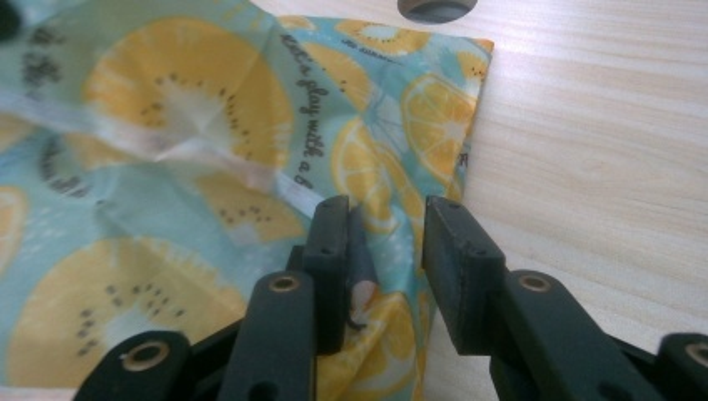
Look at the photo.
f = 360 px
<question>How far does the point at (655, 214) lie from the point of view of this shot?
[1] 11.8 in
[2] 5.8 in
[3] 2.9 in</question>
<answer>2</answer>
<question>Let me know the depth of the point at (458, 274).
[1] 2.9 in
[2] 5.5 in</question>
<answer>1</answer>
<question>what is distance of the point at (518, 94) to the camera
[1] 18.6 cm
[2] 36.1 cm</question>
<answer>1</answer>
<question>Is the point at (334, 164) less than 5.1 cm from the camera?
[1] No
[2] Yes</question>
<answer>1</answer>
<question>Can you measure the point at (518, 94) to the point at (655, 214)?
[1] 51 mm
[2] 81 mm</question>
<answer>2</answer>
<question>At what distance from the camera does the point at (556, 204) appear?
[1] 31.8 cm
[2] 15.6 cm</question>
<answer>2</answer>
